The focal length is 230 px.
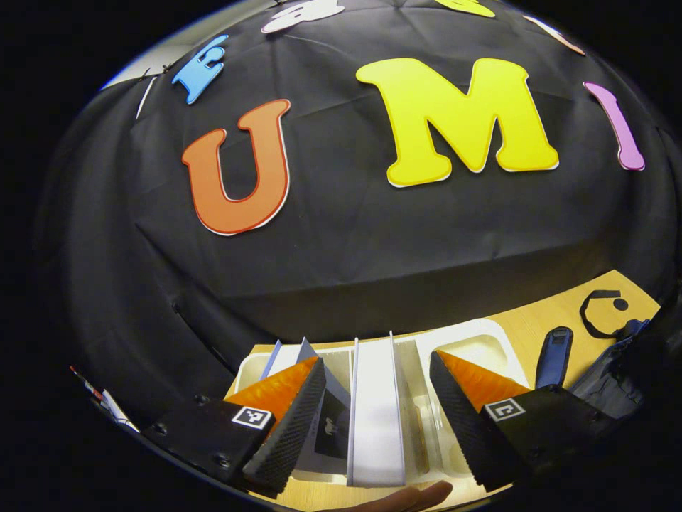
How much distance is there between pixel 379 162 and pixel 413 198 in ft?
0.288

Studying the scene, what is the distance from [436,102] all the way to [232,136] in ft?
1.251

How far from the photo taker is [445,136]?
0.930ft

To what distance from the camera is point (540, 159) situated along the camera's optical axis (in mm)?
239

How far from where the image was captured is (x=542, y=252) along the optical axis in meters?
0.300

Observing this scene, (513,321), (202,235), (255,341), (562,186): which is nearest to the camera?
(562,186)

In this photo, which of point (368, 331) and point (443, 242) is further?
point (368, 331)

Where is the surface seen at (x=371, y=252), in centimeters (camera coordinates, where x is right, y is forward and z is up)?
(5.4, 38.8, 0.6)

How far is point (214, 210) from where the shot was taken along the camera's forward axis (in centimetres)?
40.8

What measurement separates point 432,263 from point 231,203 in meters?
0.401

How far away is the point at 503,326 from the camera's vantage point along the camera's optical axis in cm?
35.3

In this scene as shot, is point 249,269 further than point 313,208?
Yes

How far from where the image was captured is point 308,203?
37.9cm

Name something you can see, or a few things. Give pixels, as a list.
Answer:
- white upright book [376, 412]

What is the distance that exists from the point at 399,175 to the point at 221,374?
0.828 meters

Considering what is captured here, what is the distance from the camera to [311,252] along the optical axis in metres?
0.412

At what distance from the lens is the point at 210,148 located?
36.2 cm

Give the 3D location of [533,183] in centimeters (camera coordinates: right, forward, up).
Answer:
(32.7, 26.3, 14.9)
